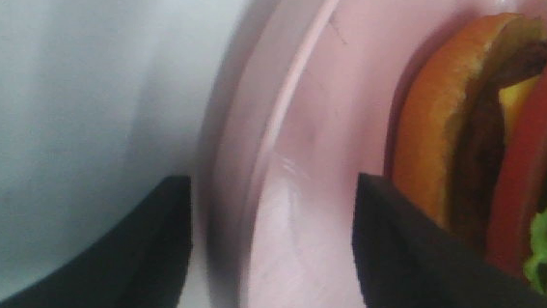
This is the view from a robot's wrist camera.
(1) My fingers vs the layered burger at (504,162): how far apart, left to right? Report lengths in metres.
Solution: Right by 0.069 metres
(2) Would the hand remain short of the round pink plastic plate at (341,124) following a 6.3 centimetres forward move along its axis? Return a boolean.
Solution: False
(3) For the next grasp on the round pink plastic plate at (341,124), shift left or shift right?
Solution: Right
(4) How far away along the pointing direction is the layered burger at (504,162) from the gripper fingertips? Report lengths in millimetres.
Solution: Approx. 23 millimetres
